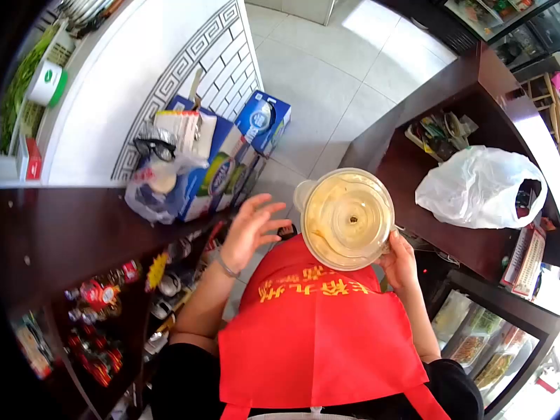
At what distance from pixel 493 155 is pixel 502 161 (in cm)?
2.3

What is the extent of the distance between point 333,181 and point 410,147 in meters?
0.393

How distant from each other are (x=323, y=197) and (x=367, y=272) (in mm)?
298

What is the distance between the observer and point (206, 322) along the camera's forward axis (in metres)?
0.328

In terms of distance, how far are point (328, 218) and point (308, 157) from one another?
101.7cm

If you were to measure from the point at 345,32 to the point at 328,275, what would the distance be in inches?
66.82

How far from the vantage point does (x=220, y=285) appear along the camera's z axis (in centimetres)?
34.7

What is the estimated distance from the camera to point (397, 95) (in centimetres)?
121.0

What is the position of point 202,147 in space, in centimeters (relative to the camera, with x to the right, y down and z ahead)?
(-19.7, -15.1, 49.5)

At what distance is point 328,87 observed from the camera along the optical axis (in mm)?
1257

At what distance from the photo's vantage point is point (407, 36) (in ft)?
3.714

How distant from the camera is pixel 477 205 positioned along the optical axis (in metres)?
0.362

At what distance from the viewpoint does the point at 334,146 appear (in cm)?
127.8

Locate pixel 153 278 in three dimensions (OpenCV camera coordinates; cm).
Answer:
(-29.5, 15.8, 41.2)

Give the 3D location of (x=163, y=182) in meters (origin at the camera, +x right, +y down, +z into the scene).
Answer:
(-0.281, -0.060, 0.454)

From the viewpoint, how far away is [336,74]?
1224mm

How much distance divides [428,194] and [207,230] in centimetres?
70.5

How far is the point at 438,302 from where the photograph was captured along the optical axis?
94.1 cm
